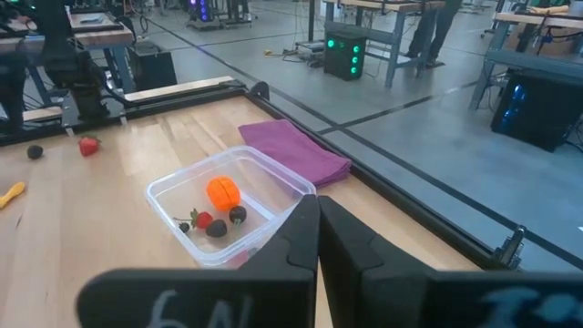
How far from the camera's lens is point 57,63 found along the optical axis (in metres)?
0.572

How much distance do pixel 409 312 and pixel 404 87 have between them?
3681 mm

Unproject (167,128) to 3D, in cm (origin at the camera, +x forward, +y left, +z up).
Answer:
(66.5, 27.8, 7.4)

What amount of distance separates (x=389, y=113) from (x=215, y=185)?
262.3cm

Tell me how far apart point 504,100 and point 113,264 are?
2.990m

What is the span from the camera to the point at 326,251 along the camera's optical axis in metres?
0.086

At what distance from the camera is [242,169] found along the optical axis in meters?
0.472

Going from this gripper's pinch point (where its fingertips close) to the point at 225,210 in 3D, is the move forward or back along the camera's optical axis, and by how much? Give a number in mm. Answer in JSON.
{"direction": "forward", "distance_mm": 301}

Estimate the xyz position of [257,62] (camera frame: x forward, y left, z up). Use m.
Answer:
(4.137, 0.461, 1.389)

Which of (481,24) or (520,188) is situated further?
(481,24)

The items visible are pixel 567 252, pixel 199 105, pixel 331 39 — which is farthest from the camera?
pixel 331 39

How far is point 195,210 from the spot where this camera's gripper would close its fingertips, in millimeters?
333

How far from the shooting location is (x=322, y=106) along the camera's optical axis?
114.53 inches

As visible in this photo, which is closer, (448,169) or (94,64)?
(94,64)

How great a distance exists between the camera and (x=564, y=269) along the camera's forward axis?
1.386 m

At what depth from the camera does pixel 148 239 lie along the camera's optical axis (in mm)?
394

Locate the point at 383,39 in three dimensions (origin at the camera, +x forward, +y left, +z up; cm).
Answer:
(317.5, -100.3, 131.6)

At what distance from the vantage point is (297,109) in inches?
112.13

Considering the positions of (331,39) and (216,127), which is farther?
(331,39)

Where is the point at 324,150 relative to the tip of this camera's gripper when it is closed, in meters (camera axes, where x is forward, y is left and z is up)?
(0.440, -0.054, 0.038)

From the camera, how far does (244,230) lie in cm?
40.4

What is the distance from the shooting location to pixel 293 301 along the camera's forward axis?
35mm

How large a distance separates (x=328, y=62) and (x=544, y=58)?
2052 mm

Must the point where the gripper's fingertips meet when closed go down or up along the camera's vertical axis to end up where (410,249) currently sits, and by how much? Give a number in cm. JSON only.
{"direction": "down", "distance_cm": 9.5}

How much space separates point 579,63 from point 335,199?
9.022ft

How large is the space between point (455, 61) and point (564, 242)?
11.115 feet

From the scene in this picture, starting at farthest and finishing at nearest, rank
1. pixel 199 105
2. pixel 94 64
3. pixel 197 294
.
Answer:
1. pixel 199 105
2. pixel 94 64
3. pixel 197 294
